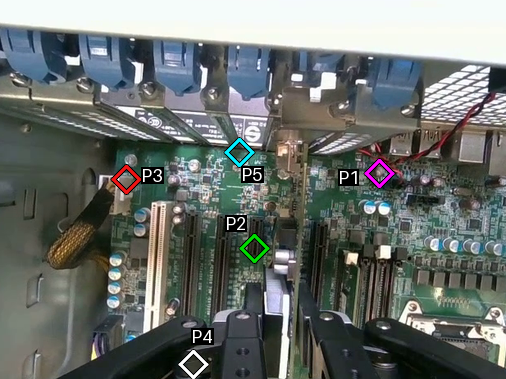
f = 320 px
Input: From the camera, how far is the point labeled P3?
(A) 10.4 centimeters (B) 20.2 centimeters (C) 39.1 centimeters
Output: (B)
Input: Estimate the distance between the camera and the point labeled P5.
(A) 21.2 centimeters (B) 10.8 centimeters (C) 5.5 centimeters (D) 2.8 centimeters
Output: (A)
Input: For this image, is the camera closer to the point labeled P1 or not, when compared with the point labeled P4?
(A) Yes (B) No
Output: (B)
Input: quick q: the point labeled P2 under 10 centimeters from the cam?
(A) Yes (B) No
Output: (B)
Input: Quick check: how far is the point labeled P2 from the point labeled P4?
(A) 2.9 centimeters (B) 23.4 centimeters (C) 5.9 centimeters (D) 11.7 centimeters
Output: (D)
